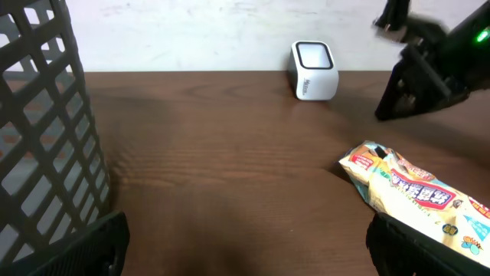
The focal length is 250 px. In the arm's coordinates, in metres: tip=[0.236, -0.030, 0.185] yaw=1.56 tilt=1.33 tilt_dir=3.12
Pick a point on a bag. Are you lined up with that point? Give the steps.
Bag: pixel (413, 191)
Where the gripper would land if lowered vertically: below the image
Gap right in the image ≈ 0.226 m
Gap up in the image ≈ 0.151 m
Image right, in the arm's axes = (cos(yaw), sin(yaw)) = (cos(1.56), sin(1.56)) = (0.011, 1.000)
Image up, in the arm's axes = (-sin(yaw), cos(yaw)) = (-1.000, 0.011)
Move = gap right × image right + gap up × image up = 0.226 × (0.011, 1.000) + 0.151 × (-1.000, 0.011) = (-0.149, 0.228) m
New position = tip + move = (0.236, -0.030) + (-0.149, 0.228) = (0.087, 0.198) m
Length of the move = √((-0.149)² + 0.228²) = 0.272 m
Lined up (within 0.02 m)? 0.272 ≥ 0.02, so no
